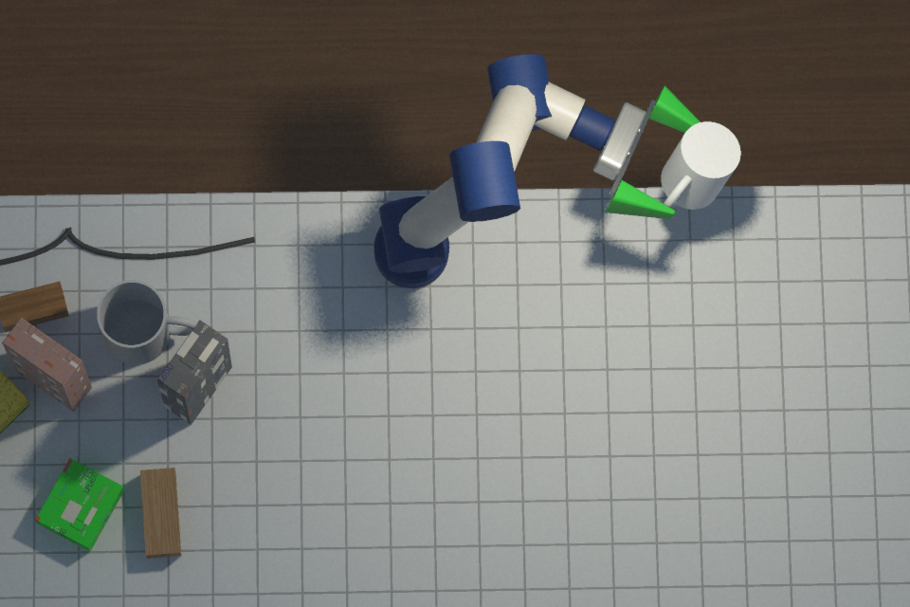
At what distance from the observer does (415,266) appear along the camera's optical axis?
423.9cm

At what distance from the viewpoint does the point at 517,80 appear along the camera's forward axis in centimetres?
415.4

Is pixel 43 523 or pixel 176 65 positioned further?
pixel 176 65

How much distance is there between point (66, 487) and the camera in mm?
4234

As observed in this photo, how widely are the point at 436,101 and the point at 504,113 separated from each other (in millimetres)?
977

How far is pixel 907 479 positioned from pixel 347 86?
1168 mm

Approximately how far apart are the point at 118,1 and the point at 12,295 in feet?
3.01

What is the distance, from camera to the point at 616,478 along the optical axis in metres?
4.29

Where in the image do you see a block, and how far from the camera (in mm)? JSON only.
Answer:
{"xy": [33, 305], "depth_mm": 4278}

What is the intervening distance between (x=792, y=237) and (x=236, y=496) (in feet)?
2.45

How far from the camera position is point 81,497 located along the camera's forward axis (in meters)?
4.23

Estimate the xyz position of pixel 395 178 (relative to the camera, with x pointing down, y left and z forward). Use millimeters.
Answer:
(-176, 84, 5051)

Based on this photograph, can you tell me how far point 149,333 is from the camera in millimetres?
4302

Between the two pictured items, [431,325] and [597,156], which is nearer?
[431,325]

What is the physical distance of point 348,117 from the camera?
5068 mm

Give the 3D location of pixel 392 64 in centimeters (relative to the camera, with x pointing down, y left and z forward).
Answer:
(-34.1, 8.8, 508.6)

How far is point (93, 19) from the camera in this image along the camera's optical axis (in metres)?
5.09
